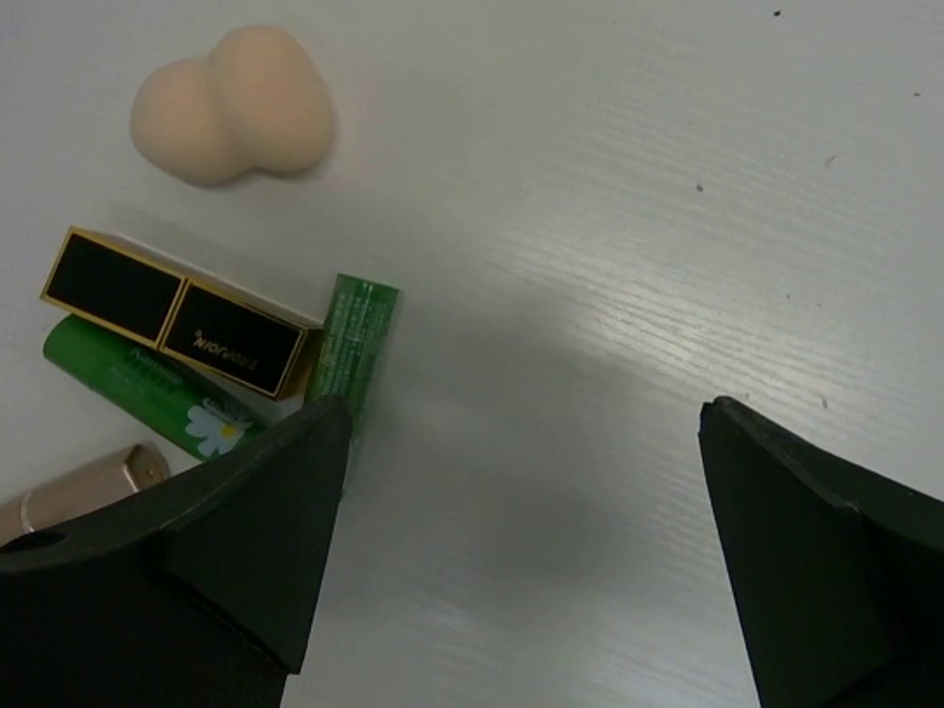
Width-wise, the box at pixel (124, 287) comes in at 2.3cm.
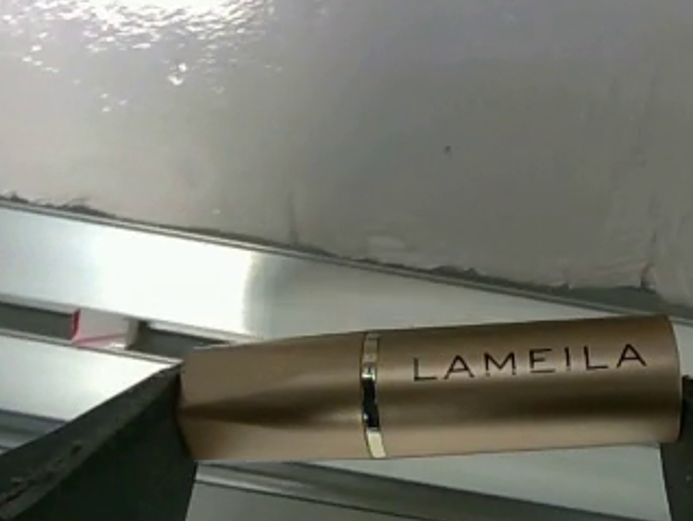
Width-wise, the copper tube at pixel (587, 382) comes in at 1.9cm.
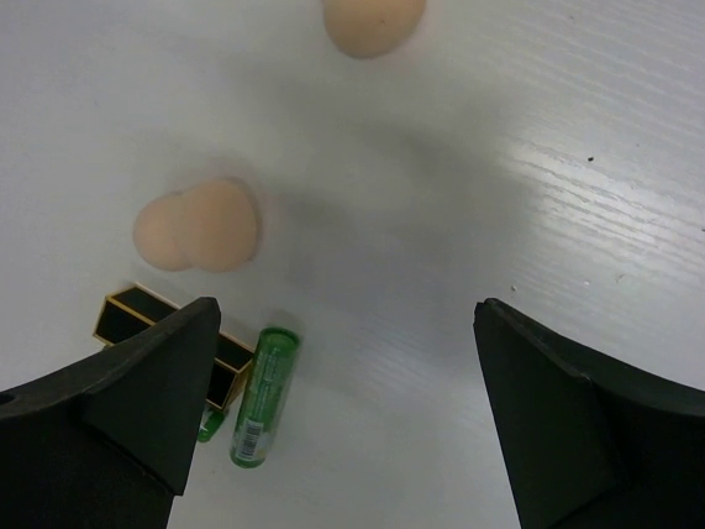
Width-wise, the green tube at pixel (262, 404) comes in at 1.9cm.
